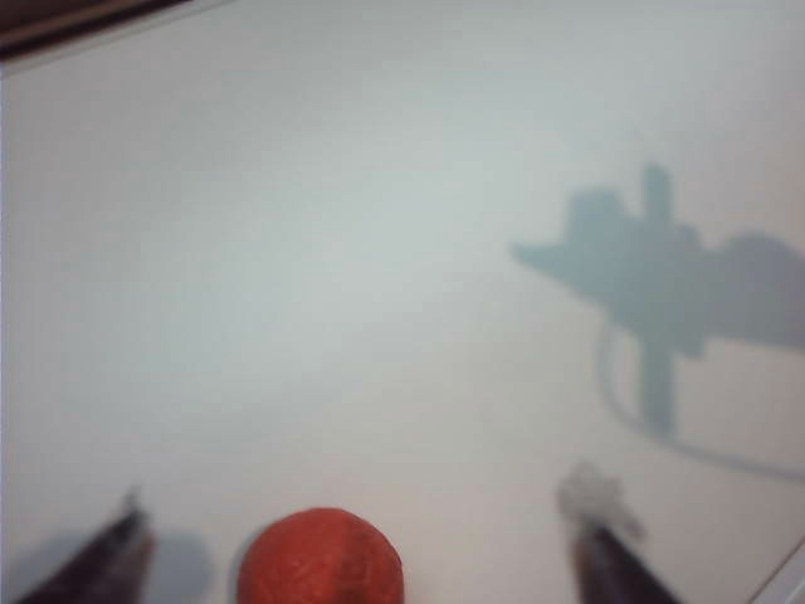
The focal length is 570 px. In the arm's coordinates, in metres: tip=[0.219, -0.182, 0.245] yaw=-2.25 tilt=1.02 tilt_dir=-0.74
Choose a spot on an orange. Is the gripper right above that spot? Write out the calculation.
Orange: pixel (322, 558)
Spot straight below the gripper: (349, 586)
Offset right in the picture ≈ -0.012 m
Offset up in the picture ≈ 0.010 m
Picture right, in the arm's axes = (cos(yaw), sin(yaw)) = (cos(-2.25), sin(-2.25)) = (-0.628, -0.778)
Picture up, in the arm's axes = (-sin(yaw), cos(yaw)) = (0.778, -0.628)
Move = offset right · picture right + offset up · picture up = -0.012 · (-0.628, -0.778) + 0.010 · (0.778, -0.628) = (0.015, 0.003) m
New position = tip + move = (0.219, -0.182) + (0.015, 0.003) = (0.234, -0.179) m
Distance to move = √(0.015² + 0.003²) = 0.015 m
Lined up (within 0.02 m)? 0.015 < 0.02, so yes
